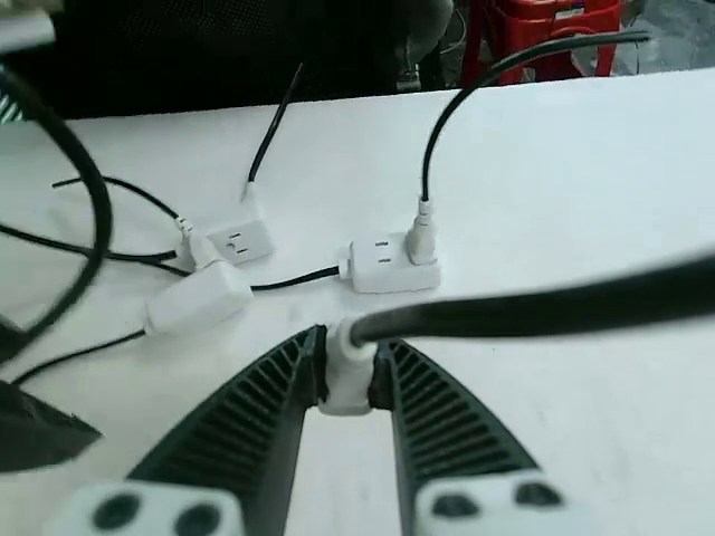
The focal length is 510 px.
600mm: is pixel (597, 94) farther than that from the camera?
no
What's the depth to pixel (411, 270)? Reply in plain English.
Close to 273mm.
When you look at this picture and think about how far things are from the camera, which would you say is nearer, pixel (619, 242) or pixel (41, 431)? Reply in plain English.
Looks like pixel (41, 431).
